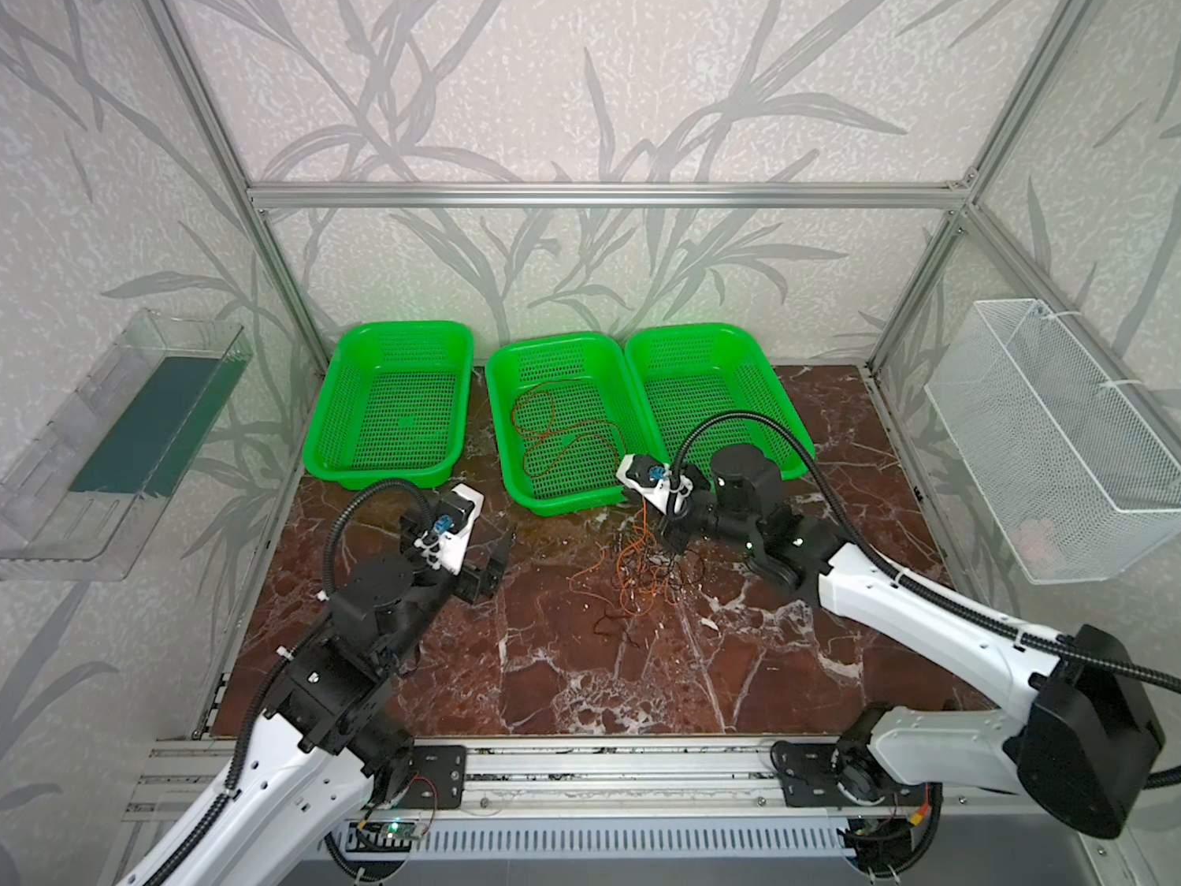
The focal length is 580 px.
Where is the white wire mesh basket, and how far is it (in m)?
(1067, 497), 0.781 m
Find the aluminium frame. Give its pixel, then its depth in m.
(963, 195), 0.959 m
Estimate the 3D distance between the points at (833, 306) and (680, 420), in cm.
40.2
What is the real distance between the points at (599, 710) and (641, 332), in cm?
71.7
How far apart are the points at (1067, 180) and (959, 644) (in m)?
0.718
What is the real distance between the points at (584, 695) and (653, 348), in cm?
65.5
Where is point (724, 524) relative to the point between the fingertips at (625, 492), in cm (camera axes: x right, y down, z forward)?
10.2, 2.0, -12.6
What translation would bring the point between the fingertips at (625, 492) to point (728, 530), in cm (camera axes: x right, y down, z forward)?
10.6, 2.5, -13.0
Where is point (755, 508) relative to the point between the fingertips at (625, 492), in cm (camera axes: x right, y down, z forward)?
12.1, -0.6, -17.6
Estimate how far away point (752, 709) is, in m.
0.809
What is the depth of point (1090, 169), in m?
0.774
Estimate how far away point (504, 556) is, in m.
0.644
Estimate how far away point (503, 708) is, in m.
0.811
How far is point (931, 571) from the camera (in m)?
0.944
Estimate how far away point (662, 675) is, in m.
0.837
